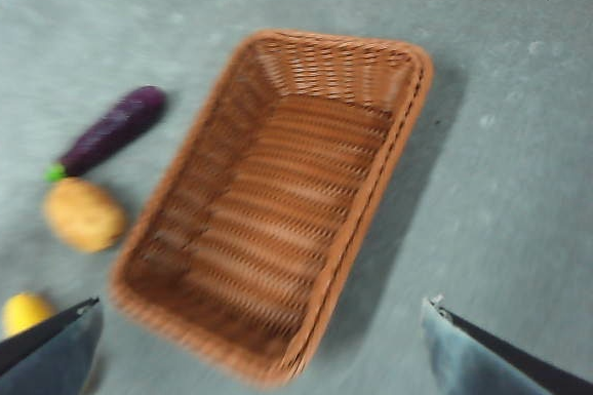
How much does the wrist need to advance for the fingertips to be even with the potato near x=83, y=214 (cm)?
31
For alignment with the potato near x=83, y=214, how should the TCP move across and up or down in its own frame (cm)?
18 to the left; 8 down
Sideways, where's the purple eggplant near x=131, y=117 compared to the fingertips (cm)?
15 to the left
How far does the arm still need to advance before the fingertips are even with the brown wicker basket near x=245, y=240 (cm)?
27
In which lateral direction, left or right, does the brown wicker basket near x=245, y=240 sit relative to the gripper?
left
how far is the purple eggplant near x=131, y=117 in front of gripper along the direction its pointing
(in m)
0.40
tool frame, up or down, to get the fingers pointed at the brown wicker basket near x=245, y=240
down
